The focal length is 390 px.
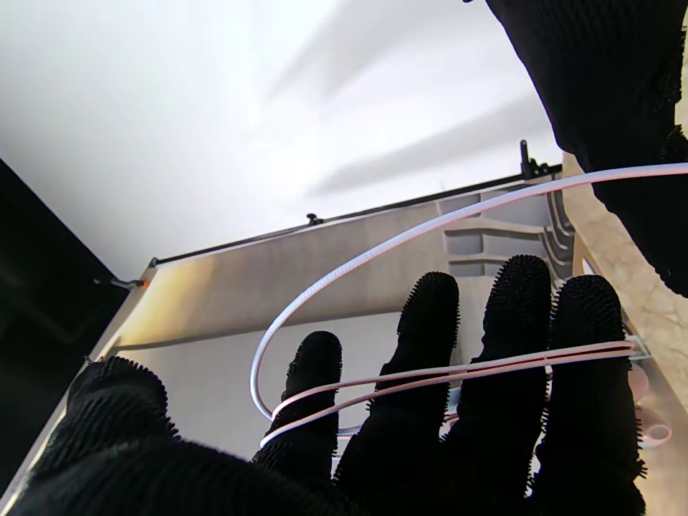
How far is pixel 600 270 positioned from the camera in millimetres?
667

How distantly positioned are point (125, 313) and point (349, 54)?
3.573ft

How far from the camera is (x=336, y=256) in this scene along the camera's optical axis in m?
0.993

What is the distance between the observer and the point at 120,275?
2397mm

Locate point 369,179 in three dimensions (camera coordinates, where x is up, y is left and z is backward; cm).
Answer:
(33.5, -11.3, -169.5)

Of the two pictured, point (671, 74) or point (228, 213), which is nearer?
point (671, 74)

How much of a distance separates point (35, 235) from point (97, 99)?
2.873ft

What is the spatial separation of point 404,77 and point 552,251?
35.03 inches

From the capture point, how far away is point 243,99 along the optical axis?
1553 millimetres

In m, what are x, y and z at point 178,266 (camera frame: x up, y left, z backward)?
(-0.026, 0.484, -1.200)

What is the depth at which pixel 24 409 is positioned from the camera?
1897 mm

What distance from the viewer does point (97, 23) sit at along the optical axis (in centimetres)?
145.0

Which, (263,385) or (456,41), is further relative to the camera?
(456,41)

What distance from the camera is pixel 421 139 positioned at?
1.543m

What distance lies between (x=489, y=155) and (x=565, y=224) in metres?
0.785

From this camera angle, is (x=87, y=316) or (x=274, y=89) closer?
(x=274, y=89)

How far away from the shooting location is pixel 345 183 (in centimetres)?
172.9

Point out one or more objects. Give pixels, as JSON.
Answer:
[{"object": "white earphone cable", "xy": [459, 373]}]
